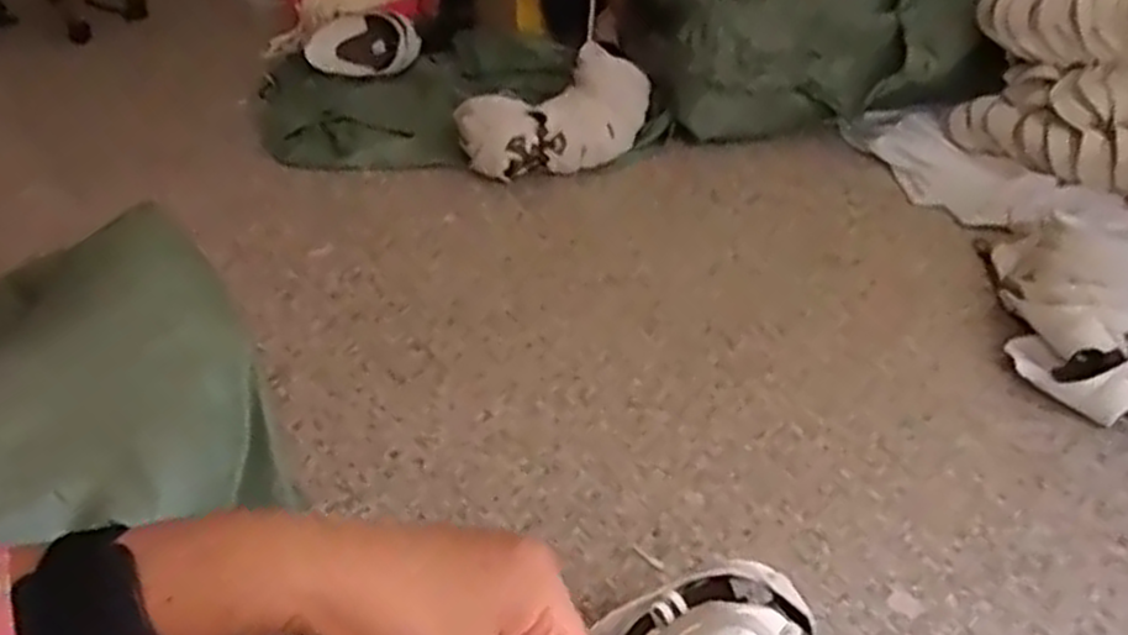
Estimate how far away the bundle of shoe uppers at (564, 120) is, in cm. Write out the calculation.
Edge pixels: (469, 167), (648, 79)
Real span ≈ 36.1 cm
Span in the image = √((648 − 469)² + (167 − 79)²) = 199 px
Focal length ≈ 930 px
Distance = focal length × real span / span in the image = 930 × 36.1 / 199 = 168.7 cm
